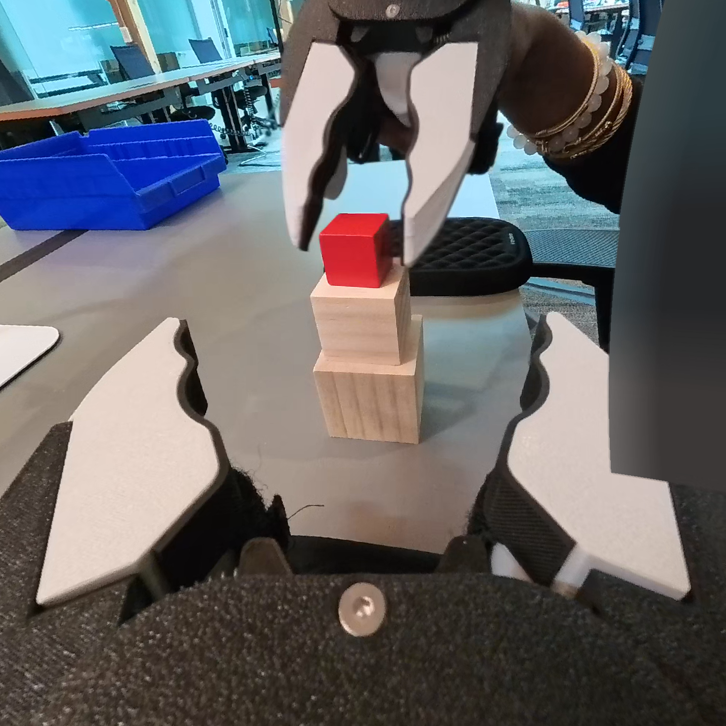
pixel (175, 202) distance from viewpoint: 56.4 centimeters.
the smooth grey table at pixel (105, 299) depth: 39.3 centimeters.
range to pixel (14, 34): 386.9 centimeters.
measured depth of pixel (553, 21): 20.1 centimeters.
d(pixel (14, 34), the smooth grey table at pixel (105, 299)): 587.6 centimeters.
